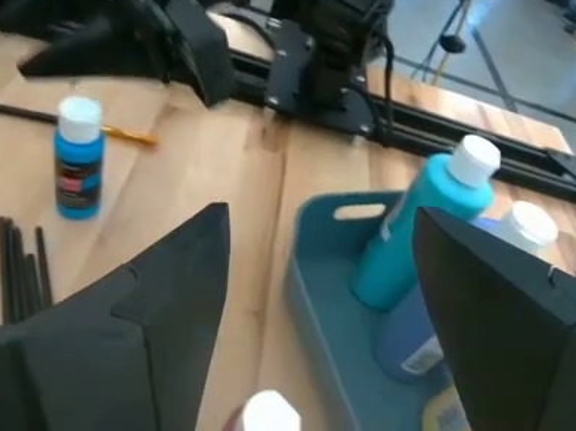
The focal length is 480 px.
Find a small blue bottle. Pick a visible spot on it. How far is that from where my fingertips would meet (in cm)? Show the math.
Where the fingertips would meet: at (330, 250), depth ≈ 10.9 cm
Small blue bottle: at (79, 136), depth ≈ 31.5 cm
Ahead = object depth - fingertip depth = 31.5 - 10.9 = 20.6 cm
Right of the fingertips ≈ -14.5 cm
Down from the fingertips ≈ -4.0 cm
Distance = √(ahead² + right² + down²) = √(20.6² + (-14.5)² + (-4.0)²) = 25.5 cm
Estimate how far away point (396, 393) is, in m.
0.34
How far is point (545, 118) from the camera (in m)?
2.77
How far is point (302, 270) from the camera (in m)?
0.39
